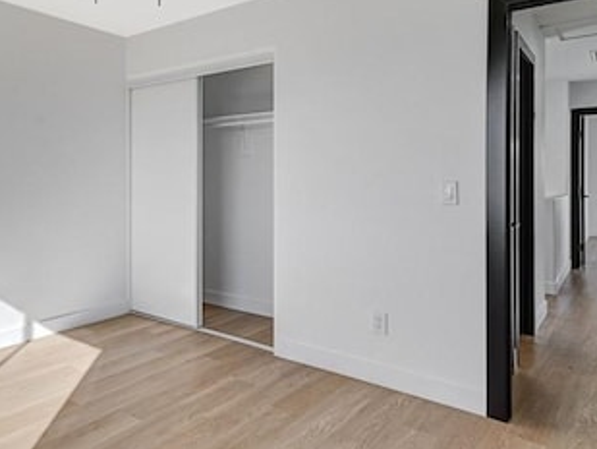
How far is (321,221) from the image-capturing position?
325cm

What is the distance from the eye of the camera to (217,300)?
188 inches

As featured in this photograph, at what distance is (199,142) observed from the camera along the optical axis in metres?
3.85

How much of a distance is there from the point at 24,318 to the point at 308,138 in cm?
238

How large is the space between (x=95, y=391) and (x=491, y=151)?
2449 mm

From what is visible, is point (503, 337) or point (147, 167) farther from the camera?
point (147, 167)

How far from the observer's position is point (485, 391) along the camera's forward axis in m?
2.86

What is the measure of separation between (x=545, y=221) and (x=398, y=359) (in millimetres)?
2610

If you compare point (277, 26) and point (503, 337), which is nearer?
point (503, 337)

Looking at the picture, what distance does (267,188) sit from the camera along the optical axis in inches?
173

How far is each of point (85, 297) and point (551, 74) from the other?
5950 millimetres

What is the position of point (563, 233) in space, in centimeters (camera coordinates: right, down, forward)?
(283, 5, 649)

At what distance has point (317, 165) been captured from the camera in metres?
3.23

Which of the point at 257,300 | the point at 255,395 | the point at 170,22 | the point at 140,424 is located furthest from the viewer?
the point at 257,300

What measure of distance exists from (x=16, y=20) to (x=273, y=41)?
6.04 ft

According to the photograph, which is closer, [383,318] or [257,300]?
[383,318]

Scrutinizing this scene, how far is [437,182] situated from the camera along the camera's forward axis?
2898 mm

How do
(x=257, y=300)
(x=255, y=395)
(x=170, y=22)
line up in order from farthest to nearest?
(x=257, y=300), (x=170, y=22), (x=255, y=395)

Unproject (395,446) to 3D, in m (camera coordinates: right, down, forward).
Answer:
(0.39, 0.98, 2.49)

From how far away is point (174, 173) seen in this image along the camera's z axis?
12.9 feet

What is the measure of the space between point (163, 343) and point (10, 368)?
1.06 metres

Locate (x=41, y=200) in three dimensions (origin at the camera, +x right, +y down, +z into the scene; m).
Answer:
(-1.92, -0.17, 3.38)

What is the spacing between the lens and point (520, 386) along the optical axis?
10.9 feet
